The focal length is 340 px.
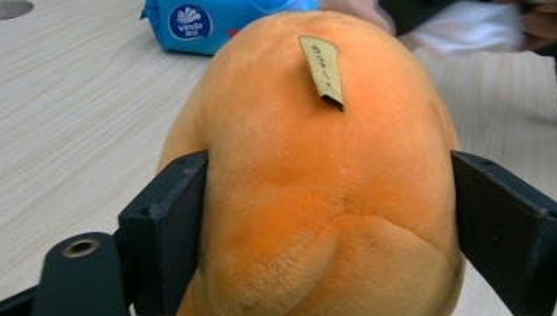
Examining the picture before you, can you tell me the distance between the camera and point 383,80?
77 mm

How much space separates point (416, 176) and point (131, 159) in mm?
185

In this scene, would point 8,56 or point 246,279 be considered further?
point 8,56

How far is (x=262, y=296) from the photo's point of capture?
0.062 m

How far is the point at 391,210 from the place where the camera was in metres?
0.068

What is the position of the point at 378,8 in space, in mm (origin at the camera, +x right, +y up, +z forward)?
(36, 54, 118)

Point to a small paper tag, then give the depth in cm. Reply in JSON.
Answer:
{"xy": [322, 69], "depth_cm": 7.5}

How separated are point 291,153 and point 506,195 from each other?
0.047 m

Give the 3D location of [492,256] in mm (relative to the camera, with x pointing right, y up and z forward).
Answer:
(48, -22, 73)

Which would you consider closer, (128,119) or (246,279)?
(246,279)

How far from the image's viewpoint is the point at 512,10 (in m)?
0.124

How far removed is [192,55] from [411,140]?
263 millimetres

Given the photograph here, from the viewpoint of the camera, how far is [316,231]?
0.212 ft

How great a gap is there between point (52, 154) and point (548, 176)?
31.9 cm

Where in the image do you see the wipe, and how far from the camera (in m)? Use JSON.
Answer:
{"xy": [467, 28], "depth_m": 0.123}

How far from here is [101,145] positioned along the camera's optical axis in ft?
0.722

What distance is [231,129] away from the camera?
0.266 feet

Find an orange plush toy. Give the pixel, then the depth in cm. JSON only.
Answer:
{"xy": [319, 179], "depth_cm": 6.9}

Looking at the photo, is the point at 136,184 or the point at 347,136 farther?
the point at 136,184

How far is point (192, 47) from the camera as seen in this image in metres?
0.287
